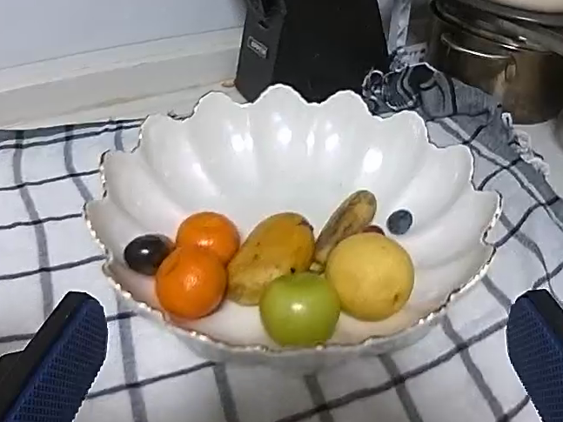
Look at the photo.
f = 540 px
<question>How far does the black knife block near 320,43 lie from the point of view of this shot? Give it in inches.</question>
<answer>22.0 in or so.</answer>
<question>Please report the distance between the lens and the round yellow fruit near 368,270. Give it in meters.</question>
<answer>About 0.320 m.</answer>
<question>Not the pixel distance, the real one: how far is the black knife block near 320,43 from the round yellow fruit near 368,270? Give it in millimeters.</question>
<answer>About 302 mm apart.</answer>
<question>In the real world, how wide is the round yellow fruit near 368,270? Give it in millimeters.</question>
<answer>49 mm or so.</answer>
